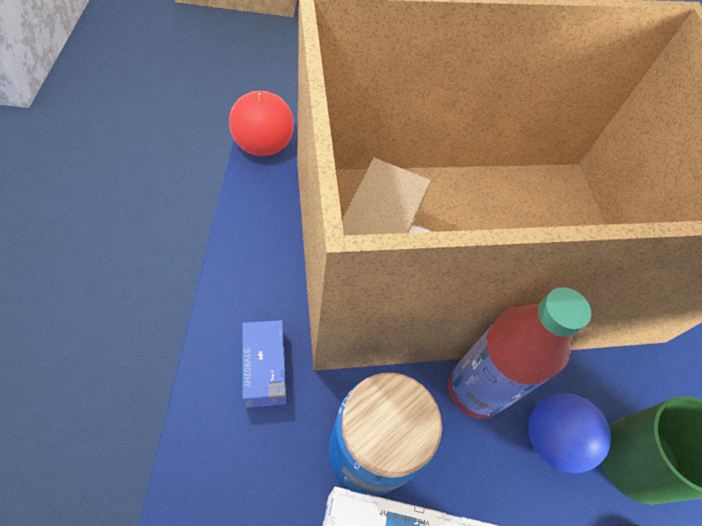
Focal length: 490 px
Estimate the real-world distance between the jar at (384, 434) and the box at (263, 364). 14.9 cm
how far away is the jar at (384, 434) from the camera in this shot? 33.7 cm
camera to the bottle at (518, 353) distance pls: 35.3 cm
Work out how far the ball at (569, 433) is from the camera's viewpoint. 40.7 cm
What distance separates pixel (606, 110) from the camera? 56.6 cm
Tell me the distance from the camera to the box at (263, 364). 44.3 cm
